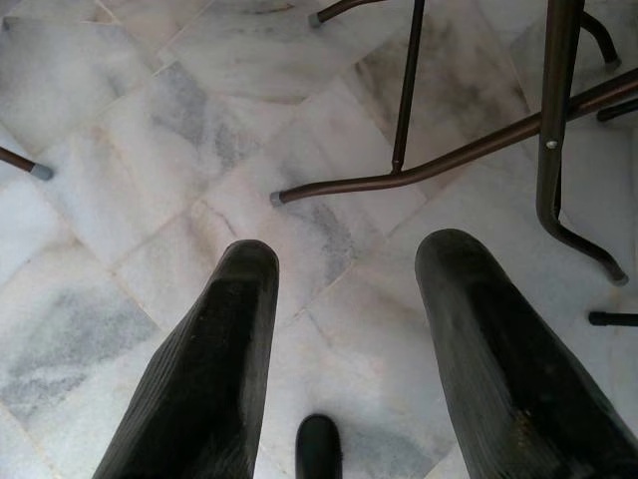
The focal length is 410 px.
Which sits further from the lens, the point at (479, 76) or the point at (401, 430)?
point at (479, 76)

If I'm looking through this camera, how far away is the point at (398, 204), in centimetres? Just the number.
73.2

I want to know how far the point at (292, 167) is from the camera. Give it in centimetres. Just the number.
74.7

